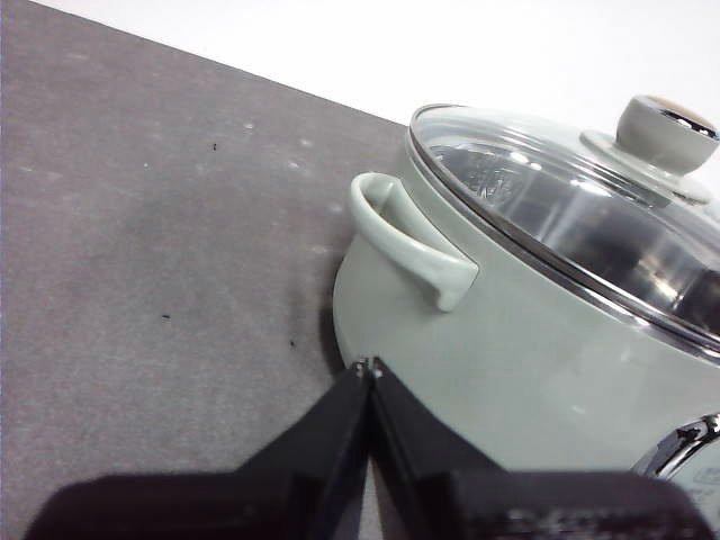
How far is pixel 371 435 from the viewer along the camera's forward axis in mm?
113

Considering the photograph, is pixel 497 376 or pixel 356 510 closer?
pixel 356 510

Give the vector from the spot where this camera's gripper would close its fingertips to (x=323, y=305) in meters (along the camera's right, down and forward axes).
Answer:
(-0.031, -0.003, 0.214)

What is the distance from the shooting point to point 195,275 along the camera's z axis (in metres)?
0.324

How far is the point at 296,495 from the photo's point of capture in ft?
0.192

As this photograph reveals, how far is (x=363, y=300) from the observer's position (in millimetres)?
265

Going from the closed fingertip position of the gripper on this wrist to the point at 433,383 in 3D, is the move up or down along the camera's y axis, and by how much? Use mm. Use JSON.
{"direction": "down", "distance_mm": 23}

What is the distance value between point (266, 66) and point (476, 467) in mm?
744

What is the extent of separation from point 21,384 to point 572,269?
0.771 feet

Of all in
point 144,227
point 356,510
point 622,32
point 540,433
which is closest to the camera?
point 356,510

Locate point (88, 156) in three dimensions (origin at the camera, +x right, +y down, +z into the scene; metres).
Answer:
(-0.213, -0.087, 0.391)

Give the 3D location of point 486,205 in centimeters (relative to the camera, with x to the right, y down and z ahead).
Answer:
(4.8, -2.6, 20.6)

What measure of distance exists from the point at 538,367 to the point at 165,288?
21.7cm

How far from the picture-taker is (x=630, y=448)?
0.644 feet

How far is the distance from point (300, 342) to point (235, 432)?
0.077 metres

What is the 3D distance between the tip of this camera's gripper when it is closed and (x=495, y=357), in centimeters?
9.0

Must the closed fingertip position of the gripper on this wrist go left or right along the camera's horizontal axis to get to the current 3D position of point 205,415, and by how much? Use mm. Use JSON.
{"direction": "left", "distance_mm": 78}

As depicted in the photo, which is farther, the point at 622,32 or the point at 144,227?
the point at 622,32

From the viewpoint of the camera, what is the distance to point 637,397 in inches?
7.44

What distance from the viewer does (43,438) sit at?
0.688ft

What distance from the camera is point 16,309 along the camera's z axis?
0.256m

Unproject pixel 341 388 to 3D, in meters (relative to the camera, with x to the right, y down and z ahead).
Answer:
(-0.006, 0.025, 0.110)

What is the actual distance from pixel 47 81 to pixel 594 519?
0.559 m

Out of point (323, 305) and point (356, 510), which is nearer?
point (356, 510)

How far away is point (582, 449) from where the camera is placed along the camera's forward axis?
0.201m

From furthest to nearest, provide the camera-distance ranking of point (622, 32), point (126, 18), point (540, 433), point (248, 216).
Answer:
point (622, 32)
point (126, 18)
point (248, 216)
point (540, 433)

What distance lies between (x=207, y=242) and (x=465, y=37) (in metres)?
0.558
